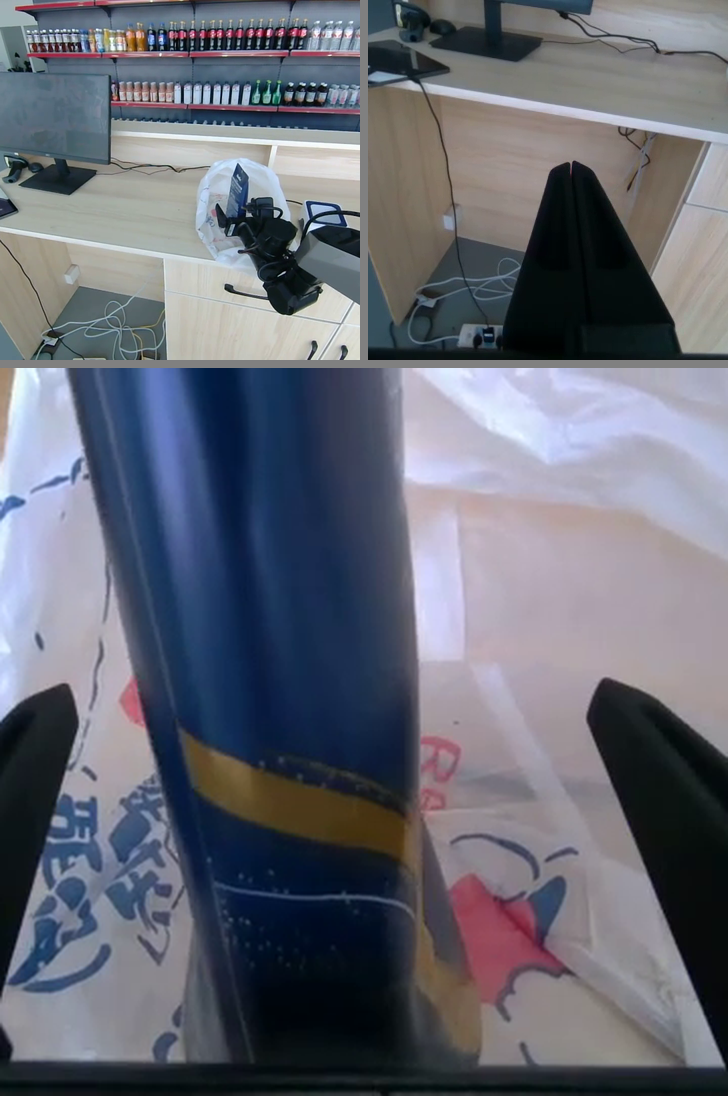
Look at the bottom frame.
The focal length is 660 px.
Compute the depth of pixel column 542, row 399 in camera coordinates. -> 0.192 m.
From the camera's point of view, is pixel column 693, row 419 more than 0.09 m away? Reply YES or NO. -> YES.
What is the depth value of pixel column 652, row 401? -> 0.183 m.
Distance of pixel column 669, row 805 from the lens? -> 0.103 m.
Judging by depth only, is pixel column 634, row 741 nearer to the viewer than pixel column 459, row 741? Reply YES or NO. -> YES.
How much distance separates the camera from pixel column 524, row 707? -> 0.251 m.
